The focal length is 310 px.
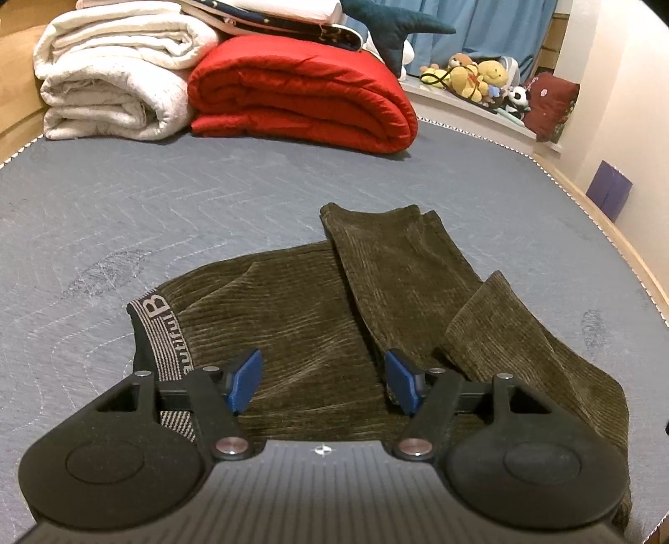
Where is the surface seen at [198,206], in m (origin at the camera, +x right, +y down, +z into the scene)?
(-0.203, -0.123, 0.464)

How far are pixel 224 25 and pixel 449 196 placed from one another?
707 mm

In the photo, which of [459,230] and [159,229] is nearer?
[159,229]

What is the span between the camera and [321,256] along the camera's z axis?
41.4 cm

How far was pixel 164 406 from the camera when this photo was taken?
0.278 ft

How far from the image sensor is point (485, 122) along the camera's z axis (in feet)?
3.709

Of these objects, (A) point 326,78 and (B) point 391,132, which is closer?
(A) point 326,78

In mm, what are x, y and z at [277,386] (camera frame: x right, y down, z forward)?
(-43, 93, 268)

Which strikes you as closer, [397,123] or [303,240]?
[303,240]

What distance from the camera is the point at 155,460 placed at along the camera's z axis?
5.1 cm

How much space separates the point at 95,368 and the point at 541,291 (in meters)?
0.667

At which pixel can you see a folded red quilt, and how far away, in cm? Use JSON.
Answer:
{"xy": [301, 92], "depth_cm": 60.0}

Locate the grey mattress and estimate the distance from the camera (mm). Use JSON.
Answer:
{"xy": [209, 197], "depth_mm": 487}

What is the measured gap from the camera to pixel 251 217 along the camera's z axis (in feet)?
1.518

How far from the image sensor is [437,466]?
0.057 meters

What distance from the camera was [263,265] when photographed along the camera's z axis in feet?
1.221

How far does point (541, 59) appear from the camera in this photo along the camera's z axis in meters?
1.229

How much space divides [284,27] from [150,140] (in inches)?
17.25

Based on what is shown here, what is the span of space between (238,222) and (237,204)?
1.95 inches
